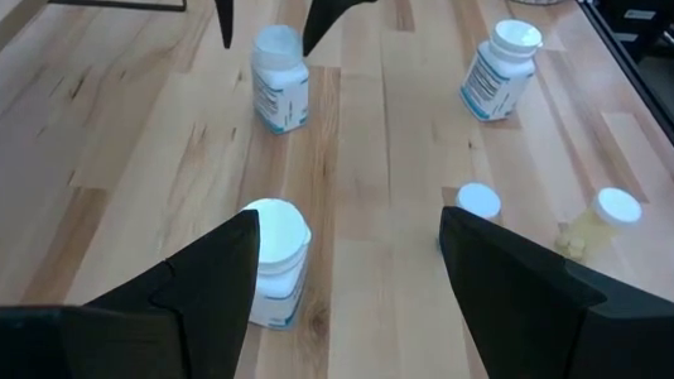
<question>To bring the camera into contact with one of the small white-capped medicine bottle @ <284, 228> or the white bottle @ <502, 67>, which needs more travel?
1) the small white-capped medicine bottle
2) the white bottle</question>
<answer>2</answer>
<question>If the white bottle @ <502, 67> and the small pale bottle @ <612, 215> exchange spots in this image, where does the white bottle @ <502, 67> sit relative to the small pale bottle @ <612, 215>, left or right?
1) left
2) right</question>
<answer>2</answer>
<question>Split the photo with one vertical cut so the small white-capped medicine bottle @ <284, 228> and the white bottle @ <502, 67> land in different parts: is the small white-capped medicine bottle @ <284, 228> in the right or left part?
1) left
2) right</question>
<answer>1</answer>
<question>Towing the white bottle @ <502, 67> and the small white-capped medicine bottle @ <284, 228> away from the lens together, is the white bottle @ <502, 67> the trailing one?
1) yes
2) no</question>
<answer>2</answer>
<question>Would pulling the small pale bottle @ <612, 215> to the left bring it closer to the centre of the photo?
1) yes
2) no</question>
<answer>1</answer>
